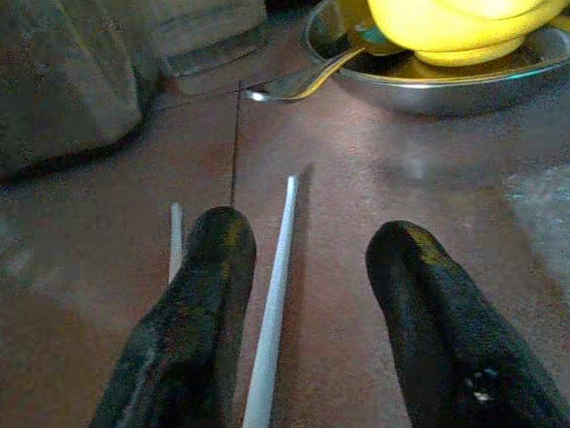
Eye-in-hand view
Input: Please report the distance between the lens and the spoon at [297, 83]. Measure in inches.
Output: 6.9 in.
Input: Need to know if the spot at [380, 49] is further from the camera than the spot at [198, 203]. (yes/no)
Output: Yes.
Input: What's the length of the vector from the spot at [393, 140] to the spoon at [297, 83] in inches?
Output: 2.1 in.
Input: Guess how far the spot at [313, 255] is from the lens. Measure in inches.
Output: 6.0 in.
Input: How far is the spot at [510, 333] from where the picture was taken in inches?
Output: 2.5 in.
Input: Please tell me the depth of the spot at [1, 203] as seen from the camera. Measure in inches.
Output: 9.1 in.
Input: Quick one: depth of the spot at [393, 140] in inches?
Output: 7.3 in.
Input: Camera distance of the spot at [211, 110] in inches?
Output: 9.8 in.
